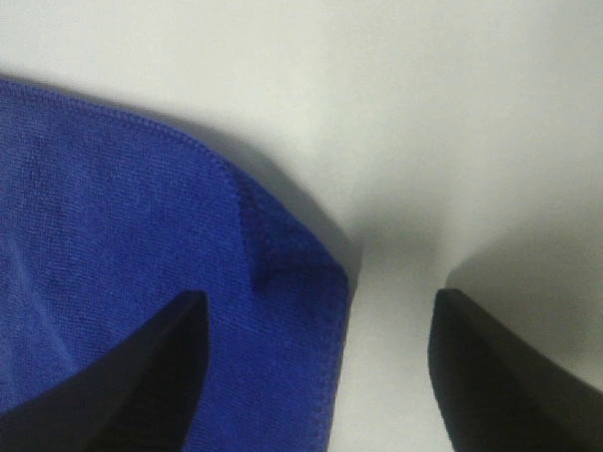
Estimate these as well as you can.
Sideways distance, fingertips to the towel at pixel (110, 254)?

Taken left-right from the claw, the towel at pixel (110, 254) is located 0.068 m left.

How much more must the gripper move forward for its fingers to be level with the towel at pixel (110, 254)?

Along the gripper's pointing direction, the towel at pixel (110, 254) lies ahead of the fingertips by 0.048 m.

